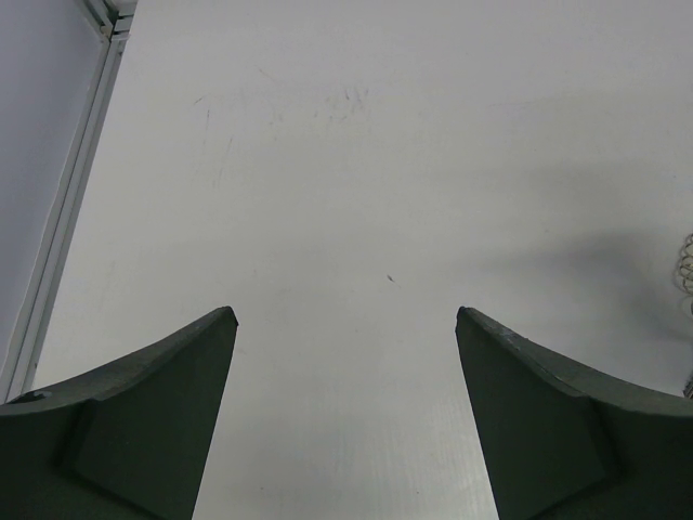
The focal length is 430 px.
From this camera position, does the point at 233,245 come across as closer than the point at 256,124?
Yes

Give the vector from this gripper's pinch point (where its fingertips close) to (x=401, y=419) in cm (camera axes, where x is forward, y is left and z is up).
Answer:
(14.8, -3.8, -9.0)

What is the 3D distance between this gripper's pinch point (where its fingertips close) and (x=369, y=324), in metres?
0.181

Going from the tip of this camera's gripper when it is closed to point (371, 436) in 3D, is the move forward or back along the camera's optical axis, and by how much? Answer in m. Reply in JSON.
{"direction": "forward", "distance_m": 0.145}

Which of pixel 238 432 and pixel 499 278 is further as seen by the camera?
pixel 499 278

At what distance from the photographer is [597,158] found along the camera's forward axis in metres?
0.366

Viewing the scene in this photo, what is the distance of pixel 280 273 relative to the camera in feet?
1.156

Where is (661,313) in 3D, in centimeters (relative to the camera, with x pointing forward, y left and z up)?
(30.7, -22.8, -3.4)

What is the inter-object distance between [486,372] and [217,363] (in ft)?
0.261

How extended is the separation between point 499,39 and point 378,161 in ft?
0.642

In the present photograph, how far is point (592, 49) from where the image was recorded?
41.9cm

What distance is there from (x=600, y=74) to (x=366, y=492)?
0.426 metres

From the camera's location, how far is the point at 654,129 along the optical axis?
0.373 m

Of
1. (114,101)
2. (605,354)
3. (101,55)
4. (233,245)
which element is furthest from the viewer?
(101,55)

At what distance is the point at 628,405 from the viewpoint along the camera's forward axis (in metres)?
0.065

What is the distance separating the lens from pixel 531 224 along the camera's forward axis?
1.135 ft

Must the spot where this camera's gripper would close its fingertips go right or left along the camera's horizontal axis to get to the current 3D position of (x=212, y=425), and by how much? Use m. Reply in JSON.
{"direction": "left", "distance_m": 0.039}

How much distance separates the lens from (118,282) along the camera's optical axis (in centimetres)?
36.7

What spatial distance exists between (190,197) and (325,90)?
172 millimetres

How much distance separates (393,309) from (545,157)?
19.3cm

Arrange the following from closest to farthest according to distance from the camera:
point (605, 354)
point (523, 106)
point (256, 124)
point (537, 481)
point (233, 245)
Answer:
point (537, 481)
point (605, 354)
point (233, 245)
point (523, 106)
point (256, 124)

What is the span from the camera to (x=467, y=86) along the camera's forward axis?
16.24 inches

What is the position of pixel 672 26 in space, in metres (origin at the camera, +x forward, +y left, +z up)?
(0.421, -0.324, 0.240)

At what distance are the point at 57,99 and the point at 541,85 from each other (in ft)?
1.739

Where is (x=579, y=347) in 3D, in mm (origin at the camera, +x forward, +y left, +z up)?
(303, -166, -58)

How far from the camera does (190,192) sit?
39.7 centimetres

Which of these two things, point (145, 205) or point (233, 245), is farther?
point (145, 205)
